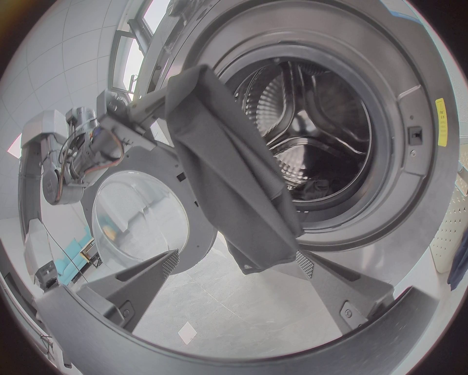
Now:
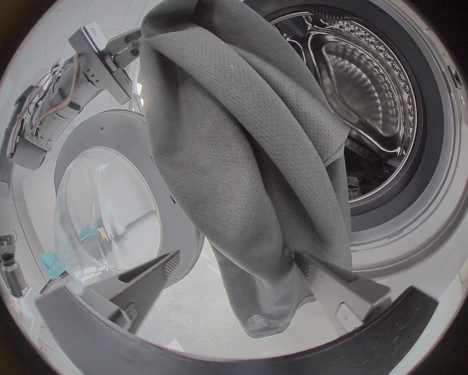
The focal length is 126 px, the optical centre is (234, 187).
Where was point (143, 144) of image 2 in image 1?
[167, 167]
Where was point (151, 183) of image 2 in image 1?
[176, 194]
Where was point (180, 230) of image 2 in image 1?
[201, 224]
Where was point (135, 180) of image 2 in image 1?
[163, 193]
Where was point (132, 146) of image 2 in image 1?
[157, 169]
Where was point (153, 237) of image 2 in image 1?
[181, 231]
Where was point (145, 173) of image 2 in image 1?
[171, 188]
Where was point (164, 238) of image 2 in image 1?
[189, 230]
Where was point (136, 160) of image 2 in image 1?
[162, 179]
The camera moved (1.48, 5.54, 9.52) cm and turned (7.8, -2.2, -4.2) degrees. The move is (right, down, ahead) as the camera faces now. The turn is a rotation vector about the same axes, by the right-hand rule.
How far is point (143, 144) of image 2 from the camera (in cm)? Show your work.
Match in image 1: (167, 167)
Lens distortion: too large to triangulate
Estimated depth ≈ 18.4 cm
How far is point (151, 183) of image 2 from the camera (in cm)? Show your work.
Match in image 1: (176, 194)
Lens distortion: too large to triangulate
Estimated depth ≈ 19.8 cm
